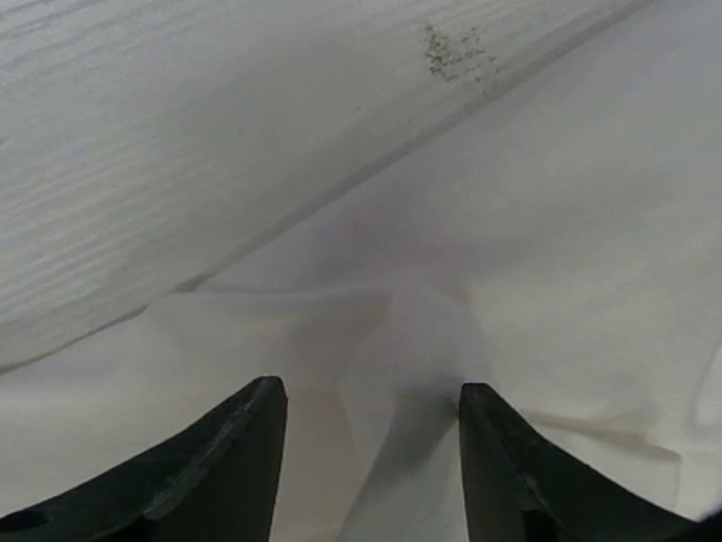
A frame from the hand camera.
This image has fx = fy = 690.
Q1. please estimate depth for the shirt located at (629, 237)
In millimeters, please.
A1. 198 mm

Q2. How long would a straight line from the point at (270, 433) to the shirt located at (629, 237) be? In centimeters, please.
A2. 12.3 cm

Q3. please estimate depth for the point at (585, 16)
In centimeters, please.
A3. 17.7 cm

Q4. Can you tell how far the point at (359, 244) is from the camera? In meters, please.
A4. 0.182 m

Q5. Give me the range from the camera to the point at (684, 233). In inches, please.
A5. 8.0 in

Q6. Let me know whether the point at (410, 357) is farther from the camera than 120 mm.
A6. yes

